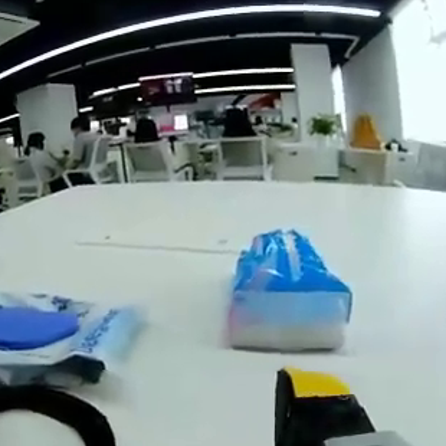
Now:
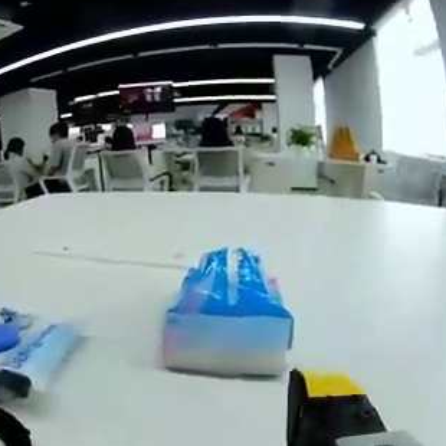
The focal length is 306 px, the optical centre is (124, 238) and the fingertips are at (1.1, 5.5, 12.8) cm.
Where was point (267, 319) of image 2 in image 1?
[328, 294]
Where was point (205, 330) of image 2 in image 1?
[270, 306]
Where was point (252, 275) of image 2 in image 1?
[310, 253]
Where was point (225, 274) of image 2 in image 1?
[285, 252]
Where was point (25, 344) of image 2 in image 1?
[88, 330]
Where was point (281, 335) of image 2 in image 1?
[340, 309]
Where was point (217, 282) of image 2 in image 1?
[280, 261]
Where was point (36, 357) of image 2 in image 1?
[105, 341]
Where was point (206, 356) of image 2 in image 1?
[271, 332]
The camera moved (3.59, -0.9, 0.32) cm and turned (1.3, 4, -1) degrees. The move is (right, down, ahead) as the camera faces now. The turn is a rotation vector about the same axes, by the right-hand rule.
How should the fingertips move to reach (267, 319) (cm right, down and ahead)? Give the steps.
In image 1: (328, 294)
Lens distortion: too large to triangulate
Depth by eye: about 19.3 cm
Right of the camera: about 10.1 cm
Down from the camera: about 5.7 cm
Offset = (right, down, depth) - fingertips = (10.1, 5.7, 19.3) - (1.1, 5.5, 12.8) = (9.0, 0.2, 6.5) cm
Would the fingertips close on that exact spot? no
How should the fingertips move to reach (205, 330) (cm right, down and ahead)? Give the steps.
In image 1: (270, 306)
Lens distortion: too large to triangulate
Depth by eye: about 21.0 cm
Right of the camera: about 5.9 cm
Down from the camera: about 6.7 cm
Offset = (right, down, depth) - fingertips = (5.9, 6.7, 21.0) - (1.1, 5.5, 12.8) = (4.8, 1.2, 8.2) cm
Would the fingertips close on that exact spot? no
